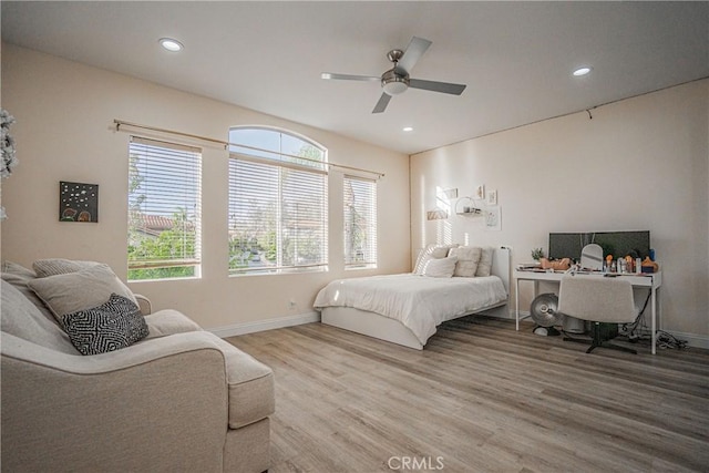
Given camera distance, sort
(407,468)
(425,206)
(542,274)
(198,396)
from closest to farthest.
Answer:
(198,396) → (407,468) → (542,274) → (425,206)

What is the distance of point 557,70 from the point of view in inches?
123

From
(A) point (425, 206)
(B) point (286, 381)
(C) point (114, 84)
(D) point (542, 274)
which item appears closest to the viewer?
(B) point (286, 381)

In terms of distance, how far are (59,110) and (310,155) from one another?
272 centimetres

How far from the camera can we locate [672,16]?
7.79ft

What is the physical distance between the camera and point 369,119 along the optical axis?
433 centimetres

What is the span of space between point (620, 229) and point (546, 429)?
304cm

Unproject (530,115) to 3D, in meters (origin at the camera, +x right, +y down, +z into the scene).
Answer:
(2.30, -1.58, 4.27)

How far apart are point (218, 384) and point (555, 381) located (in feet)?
8.19

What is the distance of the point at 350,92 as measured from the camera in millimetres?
3553

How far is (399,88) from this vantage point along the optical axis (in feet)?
8.93

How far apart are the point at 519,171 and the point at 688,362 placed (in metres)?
2.79

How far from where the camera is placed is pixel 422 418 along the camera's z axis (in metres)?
2.02

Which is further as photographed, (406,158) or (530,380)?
(406,158)

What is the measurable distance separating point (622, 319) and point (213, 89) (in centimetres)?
462

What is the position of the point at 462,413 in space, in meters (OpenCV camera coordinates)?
(0.69, 1.13, 2.07)

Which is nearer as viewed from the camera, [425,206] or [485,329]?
[485,329]

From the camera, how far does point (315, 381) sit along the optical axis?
2.58 metres

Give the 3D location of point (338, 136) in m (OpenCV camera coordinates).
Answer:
(-0.25, -1.53, 5.00)

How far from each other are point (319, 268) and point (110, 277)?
2.84m

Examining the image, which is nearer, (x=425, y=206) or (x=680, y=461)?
(x=680, y=461)

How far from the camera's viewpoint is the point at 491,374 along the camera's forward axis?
8.82 feet

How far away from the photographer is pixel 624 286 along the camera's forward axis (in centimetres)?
291
